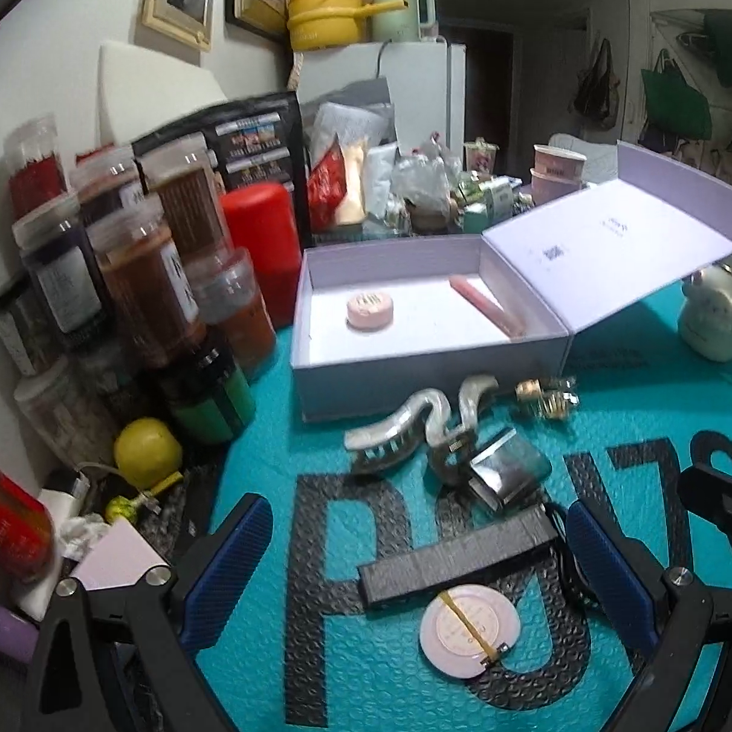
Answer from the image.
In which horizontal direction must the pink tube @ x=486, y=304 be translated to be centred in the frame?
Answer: left
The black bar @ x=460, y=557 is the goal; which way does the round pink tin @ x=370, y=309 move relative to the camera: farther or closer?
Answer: closer
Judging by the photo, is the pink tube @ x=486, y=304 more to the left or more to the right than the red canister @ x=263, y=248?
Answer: right
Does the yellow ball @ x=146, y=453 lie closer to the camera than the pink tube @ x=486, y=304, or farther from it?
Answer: closer
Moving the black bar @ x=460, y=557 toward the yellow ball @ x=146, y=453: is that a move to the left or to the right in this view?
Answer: left
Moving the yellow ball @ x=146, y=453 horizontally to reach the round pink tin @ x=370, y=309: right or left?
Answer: right
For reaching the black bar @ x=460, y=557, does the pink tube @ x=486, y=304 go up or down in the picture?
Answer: down
